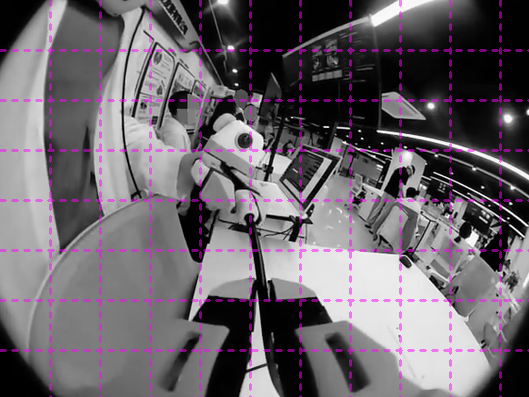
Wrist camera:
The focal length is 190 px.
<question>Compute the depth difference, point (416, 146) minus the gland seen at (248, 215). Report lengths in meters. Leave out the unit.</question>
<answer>4.06</answer>
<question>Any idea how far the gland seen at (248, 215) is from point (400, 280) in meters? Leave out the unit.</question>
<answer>0.89</answer>
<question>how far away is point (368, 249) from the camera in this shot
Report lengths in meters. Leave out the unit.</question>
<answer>2.45</answer>
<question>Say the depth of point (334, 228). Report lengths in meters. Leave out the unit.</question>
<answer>2.88</answer>
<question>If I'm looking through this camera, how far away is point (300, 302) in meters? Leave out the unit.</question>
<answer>0.08</answer>
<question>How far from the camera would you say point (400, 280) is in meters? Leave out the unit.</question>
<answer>0.62</answer>
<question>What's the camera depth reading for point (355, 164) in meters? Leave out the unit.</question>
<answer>4.94</answer>
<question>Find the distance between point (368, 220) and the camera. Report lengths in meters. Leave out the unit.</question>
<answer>3.35</answer>
